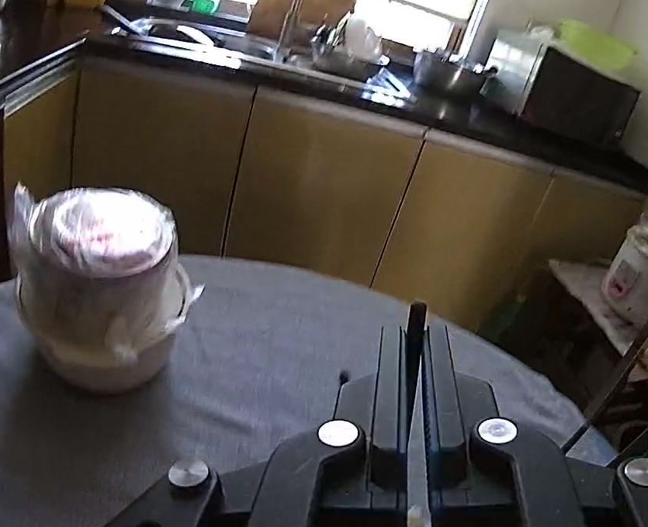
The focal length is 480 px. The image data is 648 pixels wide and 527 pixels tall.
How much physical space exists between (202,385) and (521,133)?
1134 mm

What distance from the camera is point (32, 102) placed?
0.713 meters

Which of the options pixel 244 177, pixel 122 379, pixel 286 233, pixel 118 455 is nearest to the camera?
pixel 118 455

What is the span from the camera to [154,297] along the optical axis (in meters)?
0.401

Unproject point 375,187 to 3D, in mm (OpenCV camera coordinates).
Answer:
(125, -187, 1164)

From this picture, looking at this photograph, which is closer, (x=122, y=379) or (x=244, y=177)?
(x=122, y=379)

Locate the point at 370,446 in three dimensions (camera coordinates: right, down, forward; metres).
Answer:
(0.008, 0.035, 0.085)

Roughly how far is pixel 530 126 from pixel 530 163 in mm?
209

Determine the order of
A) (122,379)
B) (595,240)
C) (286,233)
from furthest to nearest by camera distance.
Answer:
(595,240), (286,233), (122,379)

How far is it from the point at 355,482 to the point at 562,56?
56.47 inches

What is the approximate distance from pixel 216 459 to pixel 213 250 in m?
0.852

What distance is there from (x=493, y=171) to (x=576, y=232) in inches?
15.34

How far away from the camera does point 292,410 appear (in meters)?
0.478

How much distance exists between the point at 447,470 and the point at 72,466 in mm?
390

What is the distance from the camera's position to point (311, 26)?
1.317 meters

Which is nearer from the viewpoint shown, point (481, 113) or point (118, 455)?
point (118, 455)

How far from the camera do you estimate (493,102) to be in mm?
1415

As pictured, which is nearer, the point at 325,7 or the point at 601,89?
the point at 601,89

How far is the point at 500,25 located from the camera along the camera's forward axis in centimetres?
148.6

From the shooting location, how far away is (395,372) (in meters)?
0.106

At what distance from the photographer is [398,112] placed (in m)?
1.064

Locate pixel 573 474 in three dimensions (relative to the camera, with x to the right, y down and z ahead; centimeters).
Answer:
(4.3, 4.0, 7.2)

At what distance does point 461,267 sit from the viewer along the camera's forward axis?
52.77 inches
